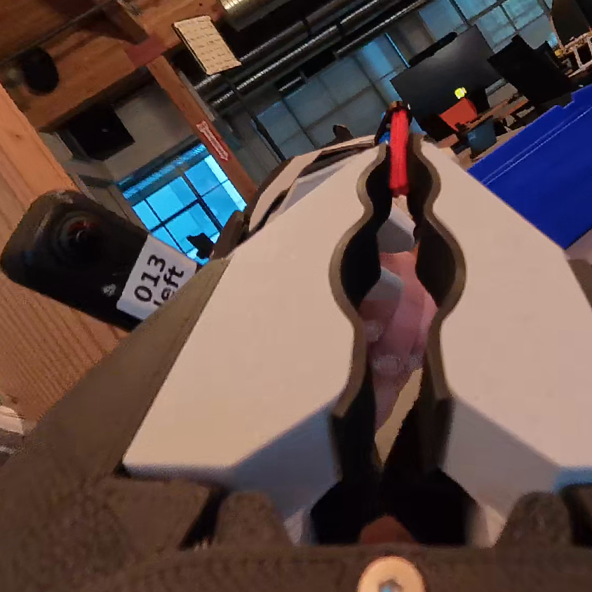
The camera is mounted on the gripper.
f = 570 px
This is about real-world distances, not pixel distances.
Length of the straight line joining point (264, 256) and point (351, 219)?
1.7 cm
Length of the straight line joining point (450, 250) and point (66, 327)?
75.1 cm
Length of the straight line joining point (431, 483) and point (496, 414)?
24.5 cm
